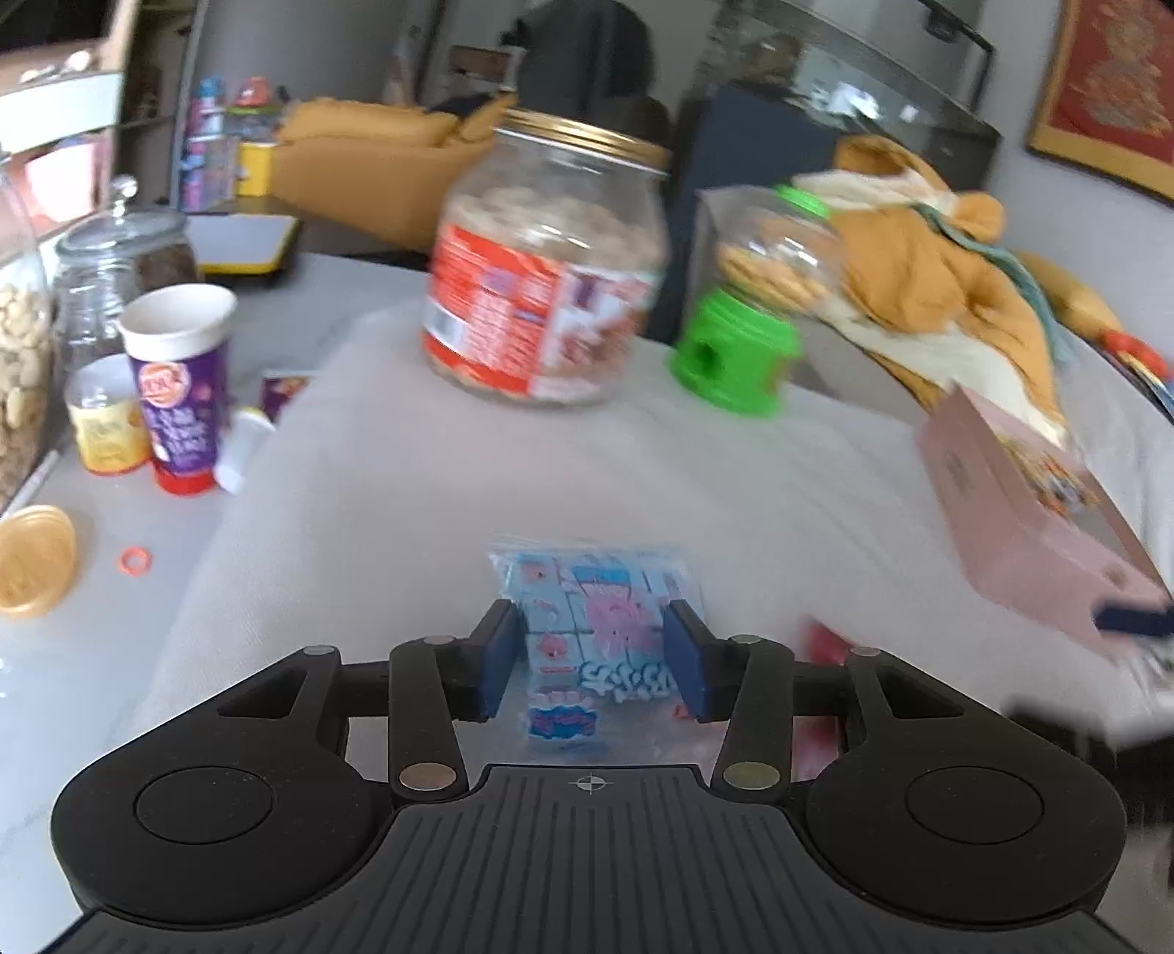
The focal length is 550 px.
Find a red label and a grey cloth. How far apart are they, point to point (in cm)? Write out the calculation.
Red label: pixel (547, 271), depth ~ 22.9 cm
Grey cloth: pixel (411, 470), depth ~ 21.2 cm
Gap across the image ~ 10.3 cm
Depth gap = 22.9 - 21.2 = 1.7 cm
Distance = sqrt(gap across the image**2 + depth gap**2) = sqrt(10.3**2 + 1.7**2) = 10.4 cm
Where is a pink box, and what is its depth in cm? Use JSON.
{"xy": [1028, 528], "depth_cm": 23.7}
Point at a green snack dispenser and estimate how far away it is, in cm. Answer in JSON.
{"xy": [742, 323], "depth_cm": 32.2}
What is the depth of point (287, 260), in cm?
58.8
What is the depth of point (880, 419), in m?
0.425
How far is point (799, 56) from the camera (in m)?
1.137
